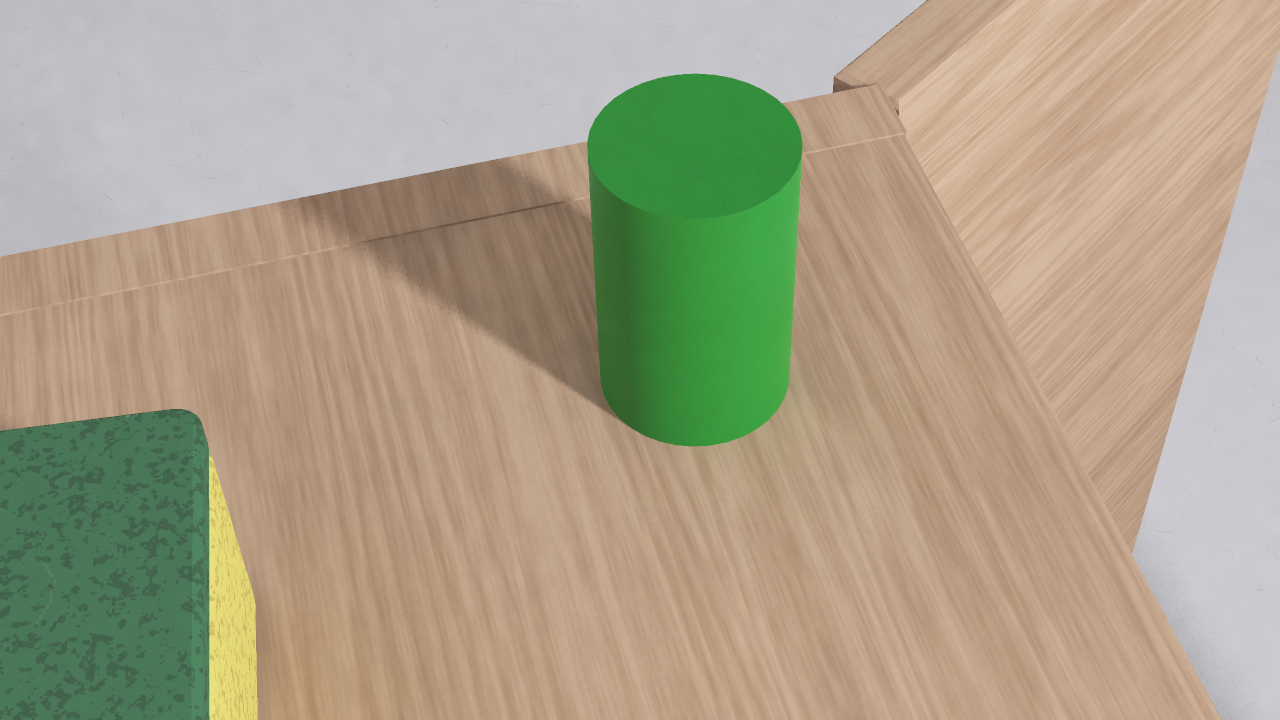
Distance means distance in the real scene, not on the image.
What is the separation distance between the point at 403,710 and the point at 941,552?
7.6 centimetres

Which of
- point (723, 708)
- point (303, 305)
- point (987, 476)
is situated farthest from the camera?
point (303, 305)

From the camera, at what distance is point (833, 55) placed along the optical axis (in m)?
2.216

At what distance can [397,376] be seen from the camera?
0.287 metres

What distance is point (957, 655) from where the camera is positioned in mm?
253

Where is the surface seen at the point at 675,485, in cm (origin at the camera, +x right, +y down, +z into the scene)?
(0.5, 1.8, 27.3)

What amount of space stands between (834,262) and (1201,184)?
0.732 feet

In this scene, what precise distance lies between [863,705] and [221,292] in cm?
12.1

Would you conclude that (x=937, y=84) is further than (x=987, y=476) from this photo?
Yes

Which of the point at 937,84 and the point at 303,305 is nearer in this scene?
the point at 303,305

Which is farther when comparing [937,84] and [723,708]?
[937,84]

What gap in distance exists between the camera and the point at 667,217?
9.58 inches

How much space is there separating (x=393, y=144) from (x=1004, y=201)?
1789 mm

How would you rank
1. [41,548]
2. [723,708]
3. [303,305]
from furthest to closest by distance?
[303,305] > [723,708] > [41,548]

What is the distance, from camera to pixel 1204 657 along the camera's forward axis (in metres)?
1.666

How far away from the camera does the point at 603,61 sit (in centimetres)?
221.7

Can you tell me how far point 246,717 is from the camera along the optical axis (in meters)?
0.236

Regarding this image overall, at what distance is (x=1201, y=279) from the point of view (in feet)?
1.767

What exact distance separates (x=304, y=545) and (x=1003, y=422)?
102 millimetres

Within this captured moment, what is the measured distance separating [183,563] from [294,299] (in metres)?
0.088

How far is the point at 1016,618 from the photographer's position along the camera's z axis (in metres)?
0.256

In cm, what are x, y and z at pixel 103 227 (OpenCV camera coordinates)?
(-57.6, -14.2, 205.2)

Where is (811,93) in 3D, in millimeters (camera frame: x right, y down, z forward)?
(195, -303, 2172)
